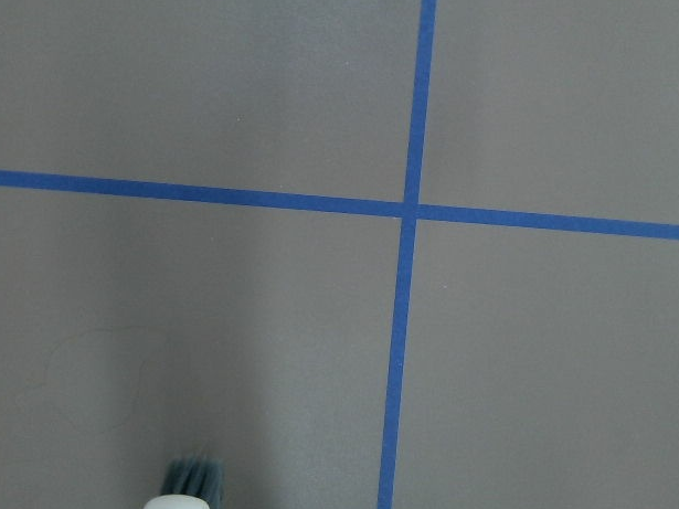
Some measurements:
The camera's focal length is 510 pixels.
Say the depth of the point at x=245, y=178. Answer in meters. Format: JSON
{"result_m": 0.329}
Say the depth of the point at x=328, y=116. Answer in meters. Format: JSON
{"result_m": 0.329}
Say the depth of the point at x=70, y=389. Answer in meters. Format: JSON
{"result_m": 0.333}
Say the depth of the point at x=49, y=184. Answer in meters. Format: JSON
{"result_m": 0.325}
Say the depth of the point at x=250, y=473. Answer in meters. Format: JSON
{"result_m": 0.341}
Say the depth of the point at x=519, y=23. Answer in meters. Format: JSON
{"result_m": 0.330}
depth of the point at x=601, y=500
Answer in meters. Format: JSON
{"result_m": 0.351}
